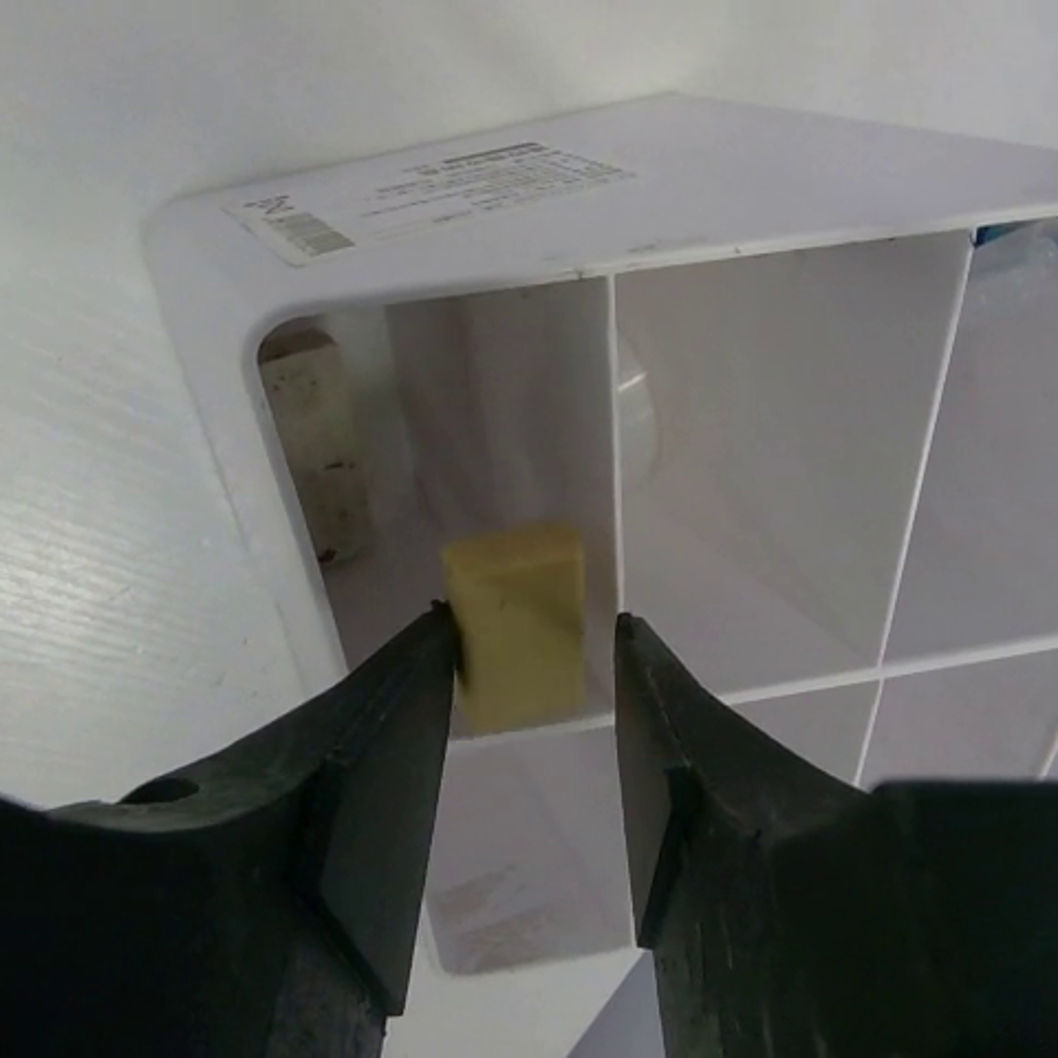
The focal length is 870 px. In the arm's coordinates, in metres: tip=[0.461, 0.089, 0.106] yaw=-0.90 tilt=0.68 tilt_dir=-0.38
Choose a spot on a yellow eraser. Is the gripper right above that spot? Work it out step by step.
Yellow eraser: at (519, 591)
Spot straight below the gripper: (529, 633)
Error right in the picture ≈ -0.002 m
Error up in the picture ≈ 0.010 m
Picture right, in the arm's axes = (cos(yaw), sin(yaw)) = (cos(-0.90), sin(-0.90)) = (0.622, -0.783)
Picture up, in the arm's axes = (-sin(yaw), cos(yaw)) = (0.783, 0.622)
Move = error right × picture right + error up × picture up = -0.002 × (0.622, -0.783) + 0.010 × (0.783, 0.622) = (0.007, 0.008) m
Target = tip + move = (0.461, 0.089) + (0.007, 0.008) = (0.468, 0.097) m
Length of the move = √(0.007² + 0.008²) = 0.011 m
Lined up (within 0.02 m)? 0.011 < 0.02, so yes
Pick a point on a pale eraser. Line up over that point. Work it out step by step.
Pale eraser: at (320, 452)
Spot straight below the gripper: (529, 633)
Error right in the picture ≈ -0.008 m
Error up in the picture ≈ 0.006 m
Picture right, in the arm's axes = (cos(yaw), sin(yaw)) = (cos(-0.90), sin(-0.90)) = (0.622, -0.783)
Picture up, in the arm's axes = (-sin(yaw), cos(yaw)) = (0.783, 0.622)
Move = error right × picture right + error up × picture up = -0.008 × (0.622, -0.783) + 0.006 × (0.783, 0.622) = (0.000, 0.010) m
Target = tip + move = (0.461, 0.089) + (0.000, 0.010) = (0.461, 0.099) m
Length of the move = √(0.000² + 0.010²) = 0.010 m
Lined up already (within 0.02 m)? 0.010 < 0.02, so yes
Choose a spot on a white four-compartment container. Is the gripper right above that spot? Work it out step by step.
White four-compartment container: at (393, 199)
Spot straight below the gripper: (529, 633)
Error right in the picture ≈ 0.004 m
Error up in the picture ≈ 0.063 m
Picture right, in the arm's axes = (cos(yaw), sin(yaw)) = (cos(-0.90), sin(-0.90)) = (0.622, -0.783)
Picture up, in the arm's axes = (-sin(yaw), cos(yaw)) = (0.783, 0.622)
Move = error right × picture right + error up × picture up = 0.004 × (0.622, -0.783) + 0.063 × (0.783, 0.622) = (0.052, 0.036) m
Target = tip + move = (0.461, 0.089) + (0.052, 0.036) = (0.513, 0.125) m
Length of the move = √(0.052² + 0.036²) = 0.063 m
Lined up (within 0.02 m)? 0.063 ≥ 0.02, so no
